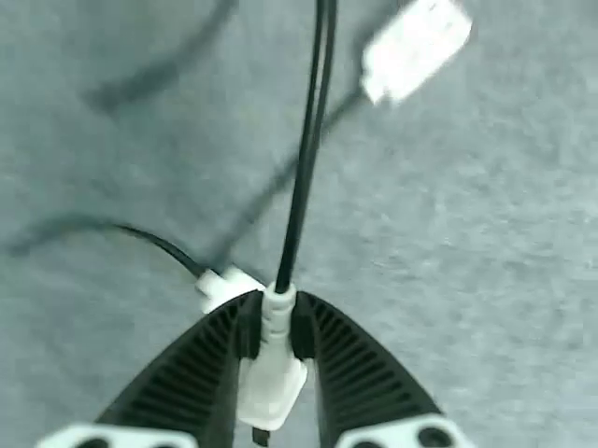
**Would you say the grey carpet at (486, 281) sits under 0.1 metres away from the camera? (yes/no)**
No.

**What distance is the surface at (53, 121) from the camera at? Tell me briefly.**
The camera sees the surface at (53, 121) at a depth of 22.4 centimetres.

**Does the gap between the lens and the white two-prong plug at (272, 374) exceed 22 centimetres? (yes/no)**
No.

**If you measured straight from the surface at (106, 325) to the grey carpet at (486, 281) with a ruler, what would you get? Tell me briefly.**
The distance from the surface at (106, 325) to the grey carpet at (486, 281) is 20.5 centimetres.

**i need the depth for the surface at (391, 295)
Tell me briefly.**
The surface at (391, 295) has a depth from the camera of 22.4 centimetres.

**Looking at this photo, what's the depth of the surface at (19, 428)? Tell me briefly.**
Measured from the camera, the surface at (19, 428) is 23.3 centimetres away.

